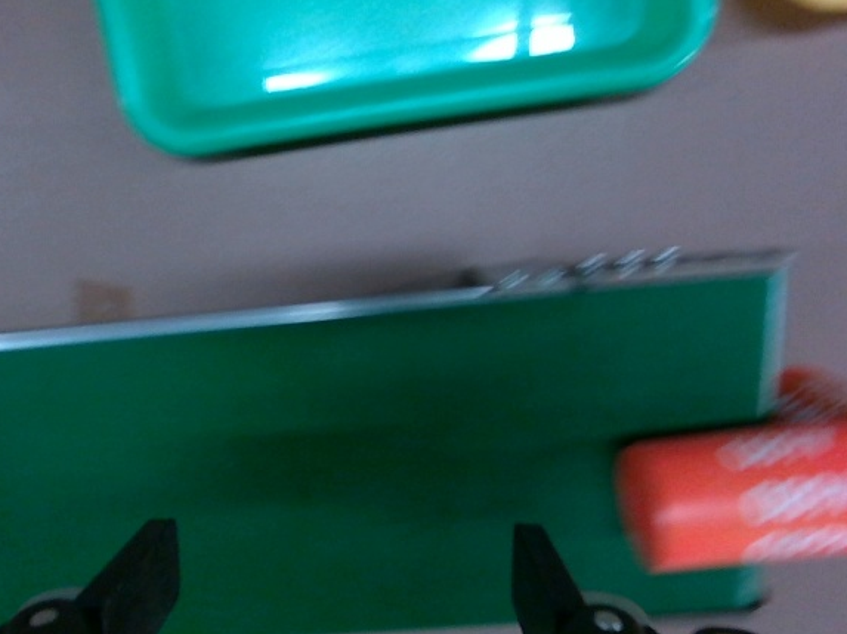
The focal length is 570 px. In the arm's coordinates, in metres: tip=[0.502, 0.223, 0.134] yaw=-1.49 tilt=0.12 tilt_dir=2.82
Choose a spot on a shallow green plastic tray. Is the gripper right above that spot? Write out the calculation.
Shallow green plastic tray: pixel (231, 61)
Where the gripper would land: (367, 438)
Gap right in the image ≈ -0.064 m
Gap up in the image ≈ 0.159 m
Image right, in the arm's axes = (cos(yaw), sin(yaw)) = (cos(-1.49), sin(-1.49)) = (0.081, -0.997)
Image up, in the arm's axes = (-sin(yaw), cos(yaw)) = (0.997, 0.081)
Move = gap right · image right + gap up · image up = -0.064 · (0.081, -0.997) + 0.159 · (0.997, 0.081) = (0.153, 0.077) m
Target = tip + move = (0.502, 0.223) + (0.153, 0.077) = (0.655, 0.300) m
Distance to move = √(0.153² + 0.077²) = 0.171 m
Lined up (within 0.02 m)? 0.171 ≥ 0.02, so no
